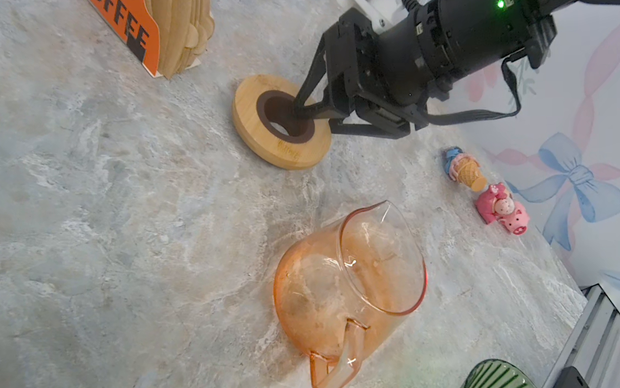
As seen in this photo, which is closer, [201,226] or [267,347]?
[267,347]

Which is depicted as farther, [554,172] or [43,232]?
[554,172]

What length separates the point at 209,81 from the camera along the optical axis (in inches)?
15.09

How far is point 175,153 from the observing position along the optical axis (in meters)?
0.323

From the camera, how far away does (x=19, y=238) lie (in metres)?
0.241

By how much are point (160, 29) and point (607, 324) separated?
26.22 inches

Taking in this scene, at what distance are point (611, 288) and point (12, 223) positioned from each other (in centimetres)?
73.2

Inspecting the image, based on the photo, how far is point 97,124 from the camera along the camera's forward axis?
12.06 inches

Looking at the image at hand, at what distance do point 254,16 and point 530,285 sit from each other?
477 mm

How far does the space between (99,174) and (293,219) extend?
152 millimetres

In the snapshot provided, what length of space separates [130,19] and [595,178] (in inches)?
24.49

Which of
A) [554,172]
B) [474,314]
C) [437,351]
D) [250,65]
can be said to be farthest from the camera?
[554,172]

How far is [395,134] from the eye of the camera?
0.346 meters

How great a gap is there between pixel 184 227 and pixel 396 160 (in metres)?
0.273

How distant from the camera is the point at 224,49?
1.374 ft

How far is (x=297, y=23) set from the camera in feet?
1.682

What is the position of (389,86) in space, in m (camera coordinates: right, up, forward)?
(0.064, 0.078, 0.295)

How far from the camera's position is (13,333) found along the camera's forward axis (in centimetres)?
21.5

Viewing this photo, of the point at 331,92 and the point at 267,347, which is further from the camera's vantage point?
the point at 331,92

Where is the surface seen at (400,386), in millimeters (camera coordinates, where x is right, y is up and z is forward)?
(78, -154, 300)

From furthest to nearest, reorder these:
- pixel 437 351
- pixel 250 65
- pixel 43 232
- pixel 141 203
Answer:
pixel 250 65 > pixel 437 351 > pixel 141 203 > pixel 43 232

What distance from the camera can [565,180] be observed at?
0.558 m

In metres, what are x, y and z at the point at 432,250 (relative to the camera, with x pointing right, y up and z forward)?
(0.140, -0.061, 0.407)
